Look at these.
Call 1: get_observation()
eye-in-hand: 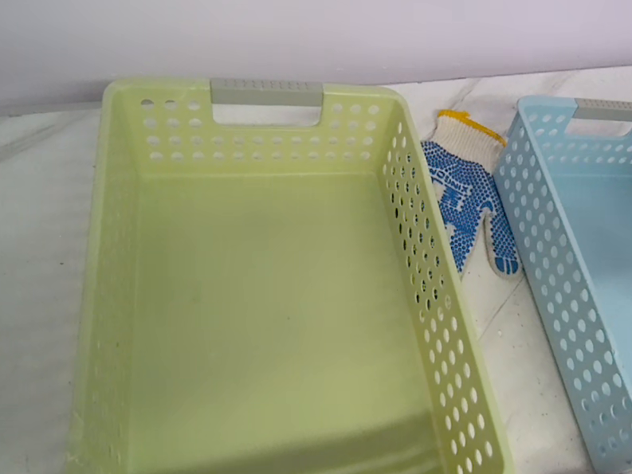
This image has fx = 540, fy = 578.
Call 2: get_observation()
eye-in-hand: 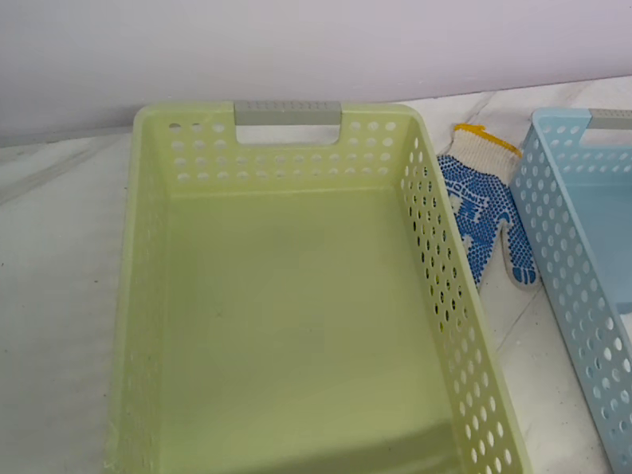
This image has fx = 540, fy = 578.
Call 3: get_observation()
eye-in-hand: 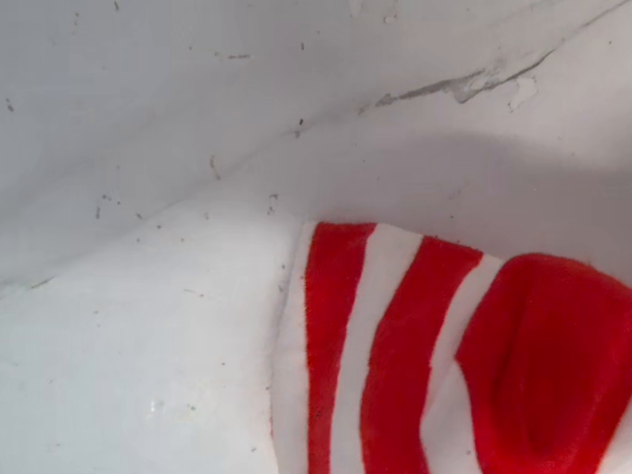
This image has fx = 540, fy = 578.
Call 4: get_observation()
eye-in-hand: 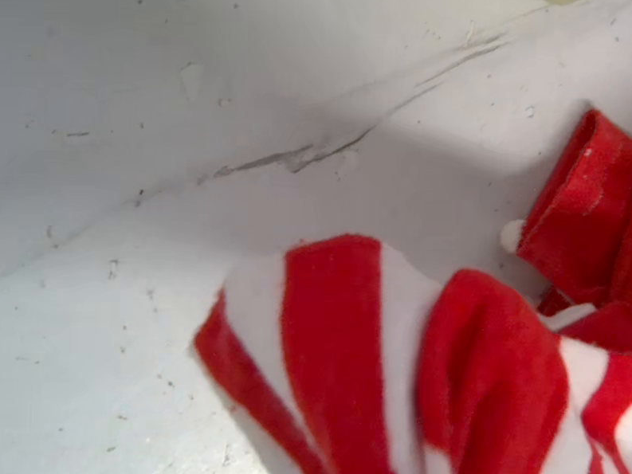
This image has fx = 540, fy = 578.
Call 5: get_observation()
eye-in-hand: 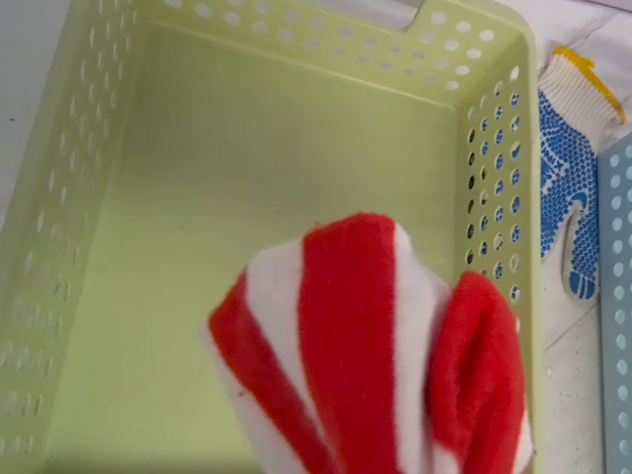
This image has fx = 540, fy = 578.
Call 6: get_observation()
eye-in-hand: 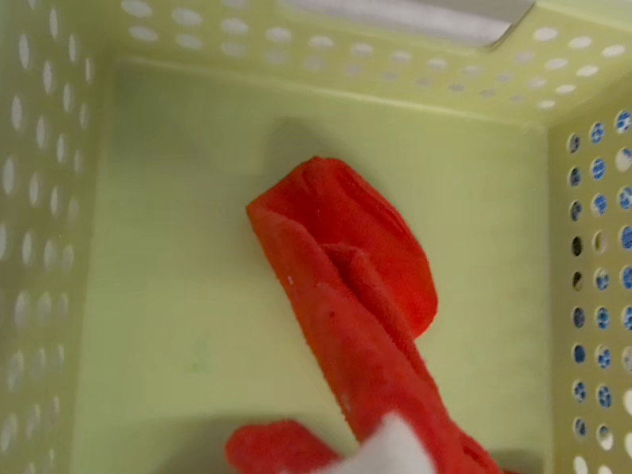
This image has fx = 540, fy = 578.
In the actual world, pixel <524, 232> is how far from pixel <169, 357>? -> Estimated: 0.155m.
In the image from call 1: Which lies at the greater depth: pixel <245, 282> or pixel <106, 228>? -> Looks like pixel <245, 282>.
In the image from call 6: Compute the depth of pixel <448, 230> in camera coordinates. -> 0.232m or so.
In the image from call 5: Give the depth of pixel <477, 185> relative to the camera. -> Roughly 0.306m.
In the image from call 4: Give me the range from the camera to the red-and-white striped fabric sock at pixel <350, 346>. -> 0.084m from the camera.
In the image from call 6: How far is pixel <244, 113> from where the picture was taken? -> The camera is 0.226m from pixel <244, 113>.
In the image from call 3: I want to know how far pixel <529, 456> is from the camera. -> I'd say 0.110m.
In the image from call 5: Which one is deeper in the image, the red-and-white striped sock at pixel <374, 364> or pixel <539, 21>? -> Pixel <539, 21> is farther.
